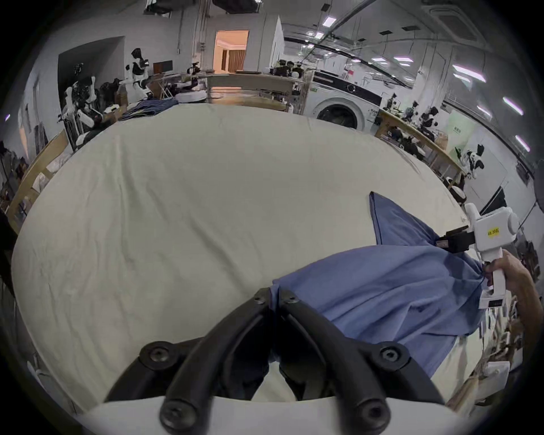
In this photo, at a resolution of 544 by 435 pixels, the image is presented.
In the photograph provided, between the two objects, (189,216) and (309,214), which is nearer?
(189,216)

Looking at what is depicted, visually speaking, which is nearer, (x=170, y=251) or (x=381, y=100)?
(x=170, y=251)

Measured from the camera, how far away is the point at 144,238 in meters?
0.170

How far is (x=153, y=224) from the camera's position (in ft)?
0.611

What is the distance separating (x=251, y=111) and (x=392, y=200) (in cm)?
64.3

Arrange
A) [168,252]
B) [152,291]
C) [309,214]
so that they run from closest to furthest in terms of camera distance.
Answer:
[152,291] < [168,252] < [309,214]

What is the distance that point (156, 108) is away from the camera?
49.9cm

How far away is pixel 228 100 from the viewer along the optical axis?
1.323 metres

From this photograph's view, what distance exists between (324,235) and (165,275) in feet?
0.700

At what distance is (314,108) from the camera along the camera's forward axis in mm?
1000

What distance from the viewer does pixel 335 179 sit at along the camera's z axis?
0.324 metres

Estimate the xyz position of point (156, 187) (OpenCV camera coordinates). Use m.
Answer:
(-0.199, -0.052, 0.228)

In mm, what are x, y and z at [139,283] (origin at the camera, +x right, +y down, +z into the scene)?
(-153, 76, 135)

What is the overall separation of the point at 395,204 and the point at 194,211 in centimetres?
39.8

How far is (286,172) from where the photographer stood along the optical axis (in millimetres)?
307

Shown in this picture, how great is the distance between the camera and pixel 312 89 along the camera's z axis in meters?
0.884

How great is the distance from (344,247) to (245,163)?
23.4 cm

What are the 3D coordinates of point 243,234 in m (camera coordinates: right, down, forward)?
(-0.037, 0.021, 0.203)

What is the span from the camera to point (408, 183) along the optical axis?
16.40 inches

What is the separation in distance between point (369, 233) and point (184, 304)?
28.2 cm

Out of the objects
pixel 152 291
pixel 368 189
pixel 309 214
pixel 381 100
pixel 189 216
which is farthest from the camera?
pixel 381 100

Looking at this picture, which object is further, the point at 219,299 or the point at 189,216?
the point at 189,216

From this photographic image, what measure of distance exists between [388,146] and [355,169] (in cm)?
54.4
